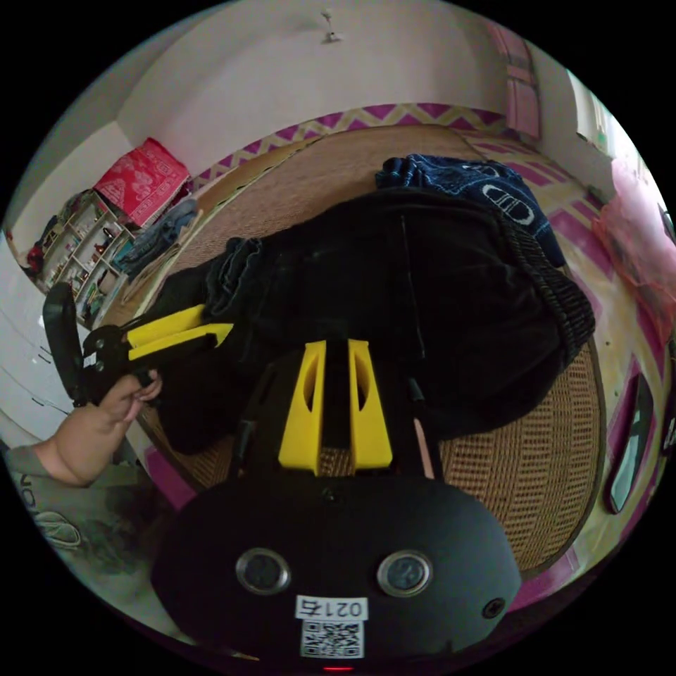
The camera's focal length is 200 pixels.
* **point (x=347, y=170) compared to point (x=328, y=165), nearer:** Point (x=347, y=170)
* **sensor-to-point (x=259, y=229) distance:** 15 inches
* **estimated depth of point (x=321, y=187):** 16 inches
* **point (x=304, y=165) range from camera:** 23 inches
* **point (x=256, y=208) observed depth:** 18 inches
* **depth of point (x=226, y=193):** 28 inches
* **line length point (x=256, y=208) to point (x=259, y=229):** 6 inches
